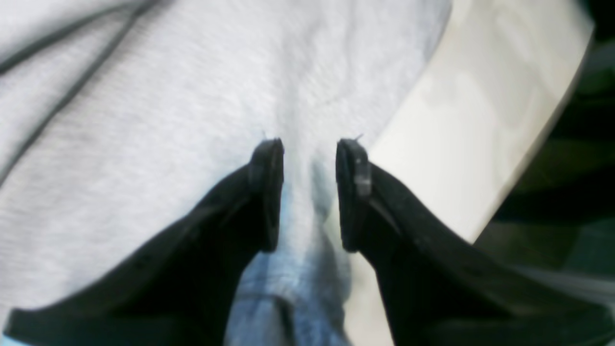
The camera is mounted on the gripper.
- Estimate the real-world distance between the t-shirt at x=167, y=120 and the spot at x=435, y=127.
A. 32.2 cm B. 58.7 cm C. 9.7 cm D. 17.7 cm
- D. 17.7 cm
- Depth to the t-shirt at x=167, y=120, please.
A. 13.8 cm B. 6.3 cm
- A. 13.8 cm
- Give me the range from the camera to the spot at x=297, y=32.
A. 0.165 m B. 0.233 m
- A. 0.165 m
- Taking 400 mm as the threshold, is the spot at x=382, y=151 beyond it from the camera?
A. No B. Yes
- A. No
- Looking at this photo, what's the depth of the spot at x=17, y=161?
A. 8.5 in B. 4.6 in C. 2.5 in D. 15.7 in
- B. 4.6 in
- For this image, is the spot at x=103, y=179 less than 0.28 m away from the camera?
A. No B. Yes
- B. Yes
